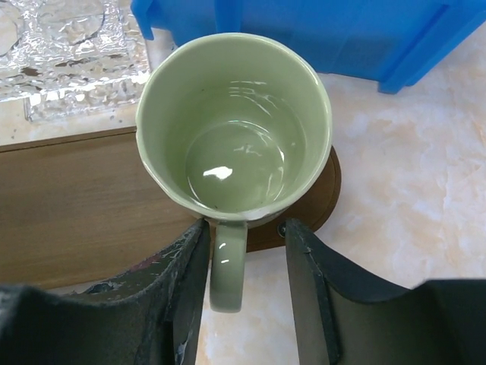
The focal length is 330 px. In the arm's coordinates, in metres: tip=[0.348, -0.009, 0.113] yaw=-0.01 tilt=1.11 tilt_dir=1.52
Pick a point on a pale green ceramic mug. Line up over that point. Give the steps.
Pale green ceramic mug: pixel (235, 128)
Spot straight below the gripper: (248, 230)
Gap right in the picture ≈ -0.007 m
Gap up in the picture ≈ 0.060 m
Picture right, in the arm's axes = (cos(yaw), sin(yaw)) = (cos(-0.01), sin(-0.01)) = (1.000, -0.010)
Picture up, in the arm's axes = (-sin(yaw), cos(yaw)) = (0.010, 1.000)
Move = gap right * picture right + gap up * picture up = -0.007 * (1.000, -0.010) + 0.060 * (0.010, 1.000) = (-0.006, 0.060) m
New position = tip + move = (0.348, -0.009) + (-0.006, 0.060) = (0.342, 0.051) m
Length of the move = sqrt((-0.006)^2 + 0.060^2) = 0.060 m
Lined up before moving (within 0.02 m)? 0.060 >= 0.02, so no
